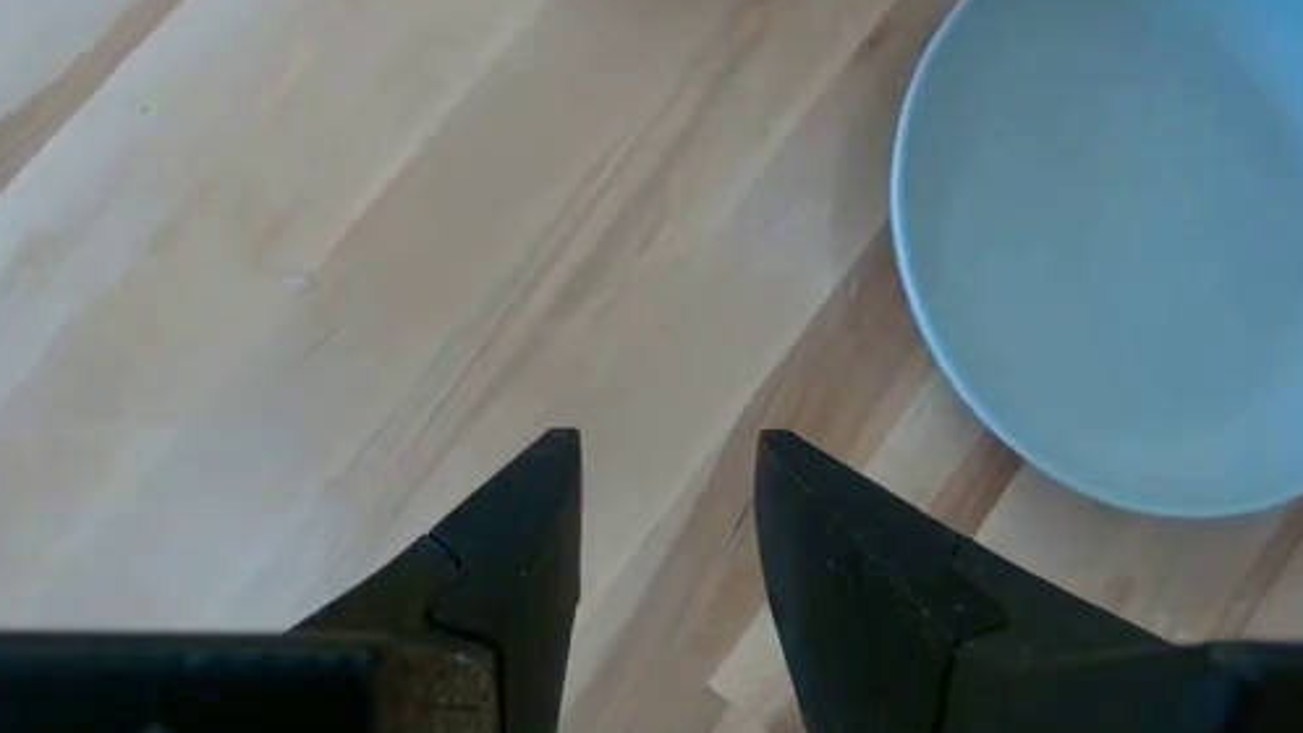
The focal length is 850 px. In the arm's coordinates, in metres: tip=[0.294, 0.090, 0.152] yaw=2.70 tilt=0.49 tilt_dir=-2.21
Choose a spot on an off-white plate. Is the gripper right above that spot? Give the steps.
Off-white plate: pixel (1176, 210)
Where the gripper would land: (585, 447)
Error right in the picture ≈ 0.210 m
Error up in the picture ≈ 0.082 m
Picture right, in the arm's axes = (cos(yaw), sin(yaw)) = (cos(2.70), sin(2.70)) = (-0.904, 0.427)
Picture up, in the arm's axes = (-sin(yaw), cos(yaw)) = (-0.427, -0.904)
Move = error right × picture right + error up × picture up = 0.210 × (-0.904, 0.427) + 0.082 × (-0.427, -0.904) = (-0.225, 0.016) m
Target = tip + move = (0.294, 0.090) + (-0.225, 0.016) = (0.069, 0.106) m
Length of the move = √((-0.225)² + 0.016²) = 0.226 m
Lined up (within 0.02 m)? 0.226 ≥ 0.02, so no
